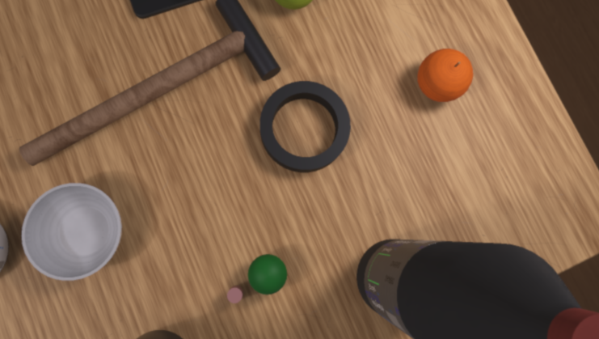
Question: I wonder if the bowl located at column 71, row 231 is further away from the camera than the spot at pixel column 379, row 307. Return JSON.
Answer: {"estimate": true}

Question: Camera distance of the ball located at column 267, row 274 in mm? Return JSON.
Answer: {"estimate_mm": 442}

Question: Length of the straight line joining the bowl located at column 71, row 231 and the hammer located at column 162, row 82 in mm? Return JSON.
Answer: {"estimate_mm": 195}

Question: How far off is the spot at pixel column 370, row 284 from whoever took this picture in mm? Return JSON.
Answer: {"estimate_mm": 424}

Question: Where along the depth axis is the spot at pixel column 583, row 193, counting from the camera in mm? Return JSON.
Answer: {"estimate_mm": 526}

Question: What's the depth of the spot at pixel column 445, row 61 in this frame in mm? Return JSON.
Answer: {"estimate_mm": 479}

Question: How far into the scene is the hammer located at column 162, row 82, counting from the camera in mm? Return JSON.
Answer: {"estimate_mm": 483}

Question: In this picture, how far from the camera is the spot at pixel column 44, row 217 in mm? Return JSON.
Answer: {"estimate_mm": 459}

